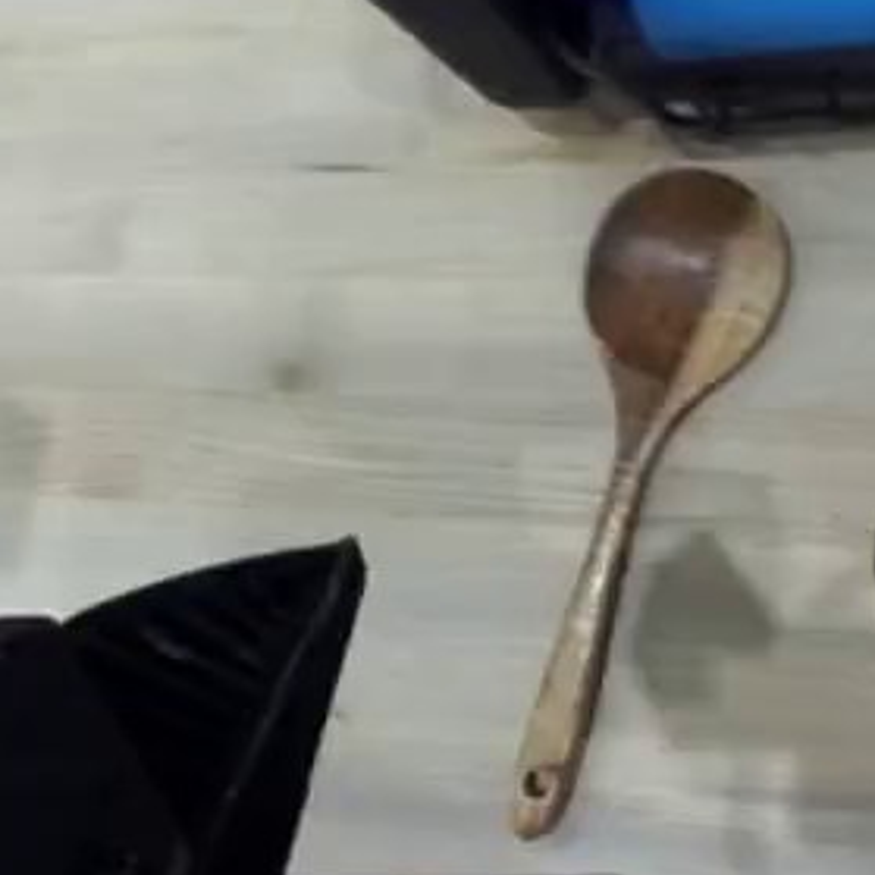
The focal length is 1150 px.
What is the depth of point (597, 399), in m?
0.418
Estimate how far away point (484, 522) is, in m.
0.424
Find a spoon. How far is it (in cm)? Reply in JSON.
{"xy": [691, 252], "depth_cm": 39.8}
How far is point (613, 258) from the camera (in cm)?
40.6
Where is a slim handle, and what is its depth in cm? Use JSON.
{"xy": [572, 685], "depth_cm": 39.8}
